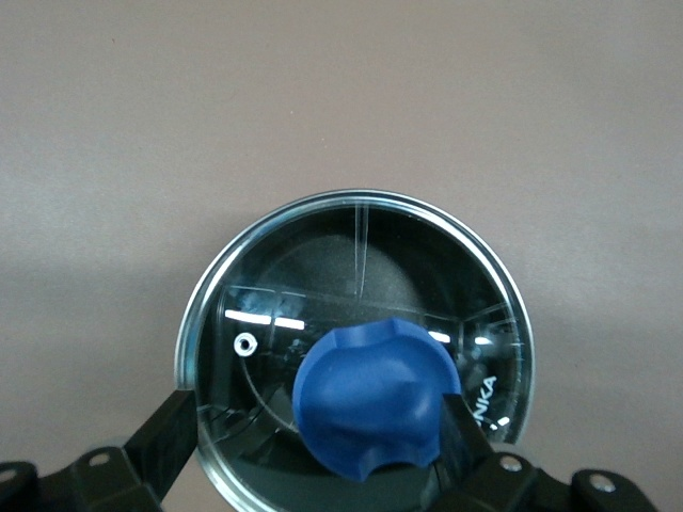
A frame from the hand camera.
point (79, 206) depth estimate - 274 millimeters
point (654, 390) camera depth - 294 millimeters
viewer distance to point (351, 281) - 273 millimeters
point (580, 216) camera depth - 295 millimeters
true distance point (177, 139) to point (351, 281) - 152 millimeters
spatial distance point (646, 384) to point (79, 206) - 413 millimeters
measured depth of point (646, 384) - 294 millimeters
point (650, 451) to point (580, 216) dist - 175 millimeters
